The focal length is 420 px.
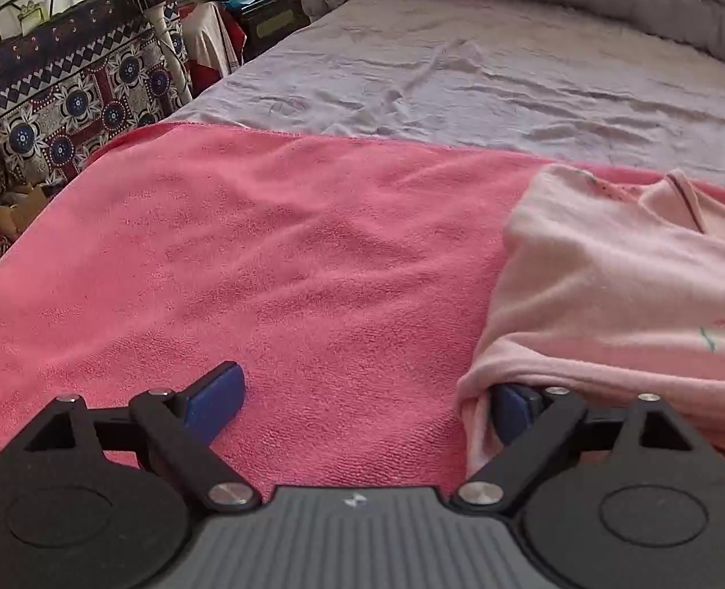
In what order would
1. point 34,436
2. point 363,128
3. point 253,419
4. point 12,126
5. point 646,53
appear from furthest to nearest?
point 12,126 → point 646,53 → point 363,128 → point 253,419 → point 34,436

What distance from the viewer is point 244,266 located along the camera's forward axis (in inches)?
7.93

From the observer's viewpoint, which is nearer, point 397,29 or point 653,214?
point 653,214

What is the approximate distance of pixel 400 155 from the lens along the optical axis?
0.260 metres

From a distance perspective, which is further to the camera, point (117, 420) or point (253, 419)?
point (253, 419)

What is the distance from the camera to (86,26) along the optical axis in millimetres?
814

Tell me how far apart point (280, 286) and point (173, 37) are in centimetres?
135.5

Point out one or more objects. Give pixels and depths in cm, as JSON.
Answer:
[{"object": "towel", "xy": [254, 263], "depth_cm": 20.2}, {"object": "patterned covered rack", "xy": [71, 92], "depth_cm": 86.3}]

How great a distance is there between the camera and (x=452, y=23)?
0.487 m

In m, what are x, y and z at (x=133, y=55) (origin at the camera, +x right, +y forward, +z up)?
(-0.695, 1.000, 0.714)

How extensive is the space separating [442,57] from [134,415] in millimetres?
437

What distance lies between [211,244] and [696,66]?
659 mm

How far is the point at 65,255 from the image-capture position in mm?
216

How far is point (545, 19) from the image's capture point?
0.500 meters

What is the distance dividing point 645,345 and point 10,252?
360 mm

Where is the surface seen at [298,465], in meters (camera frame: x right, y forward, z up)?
(-0.021, 0.133, -0.058)

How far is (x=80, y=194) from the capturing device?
262 mm

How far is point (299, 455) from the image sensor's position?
0.447 feet
